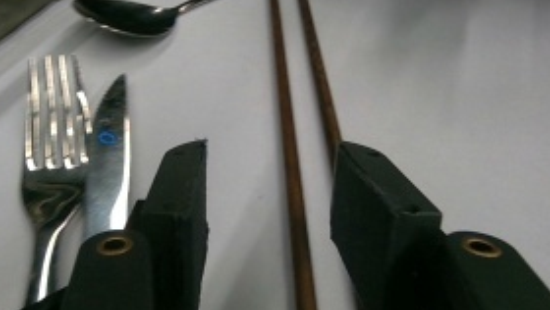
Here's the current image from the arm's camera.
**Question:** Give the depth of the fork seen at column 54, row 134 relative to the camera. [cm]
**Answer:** Around 15.2 cm

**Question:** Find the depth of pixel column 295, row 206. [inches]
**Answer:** Around 6.0 in

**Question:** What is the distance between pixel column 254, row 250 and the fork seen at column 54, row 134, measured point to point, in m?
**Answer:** Around 0.085 m

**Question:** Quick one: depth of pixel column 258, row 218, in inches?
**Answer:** Around 5.9 in

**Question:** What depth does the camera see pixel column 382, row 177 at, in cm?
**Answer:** Around 8.4 cm

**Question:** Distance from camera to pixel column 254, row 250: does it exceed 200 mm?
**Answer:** No

